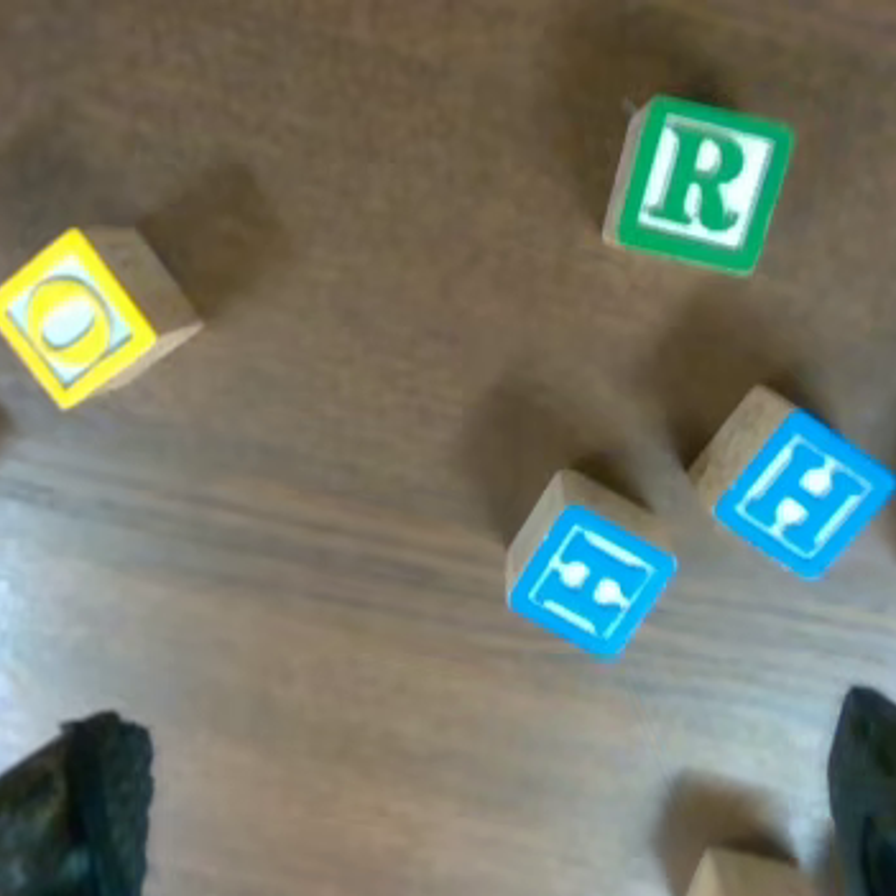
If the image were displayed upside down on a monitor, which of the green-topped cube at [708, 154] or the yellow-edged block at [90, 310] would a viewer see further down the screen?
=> the green-topped cube
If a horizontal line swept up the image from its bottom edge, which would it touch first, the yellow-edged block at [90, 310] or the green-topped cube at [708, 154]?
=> the yellow-edged block
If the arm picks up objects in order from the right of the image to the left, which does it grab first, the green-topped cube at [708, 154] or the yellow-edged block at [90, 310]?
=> the green-topped cube
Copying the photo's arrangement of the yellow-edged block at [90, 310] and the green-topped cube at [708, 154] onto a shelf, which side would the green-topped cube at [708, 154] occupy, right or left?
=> right
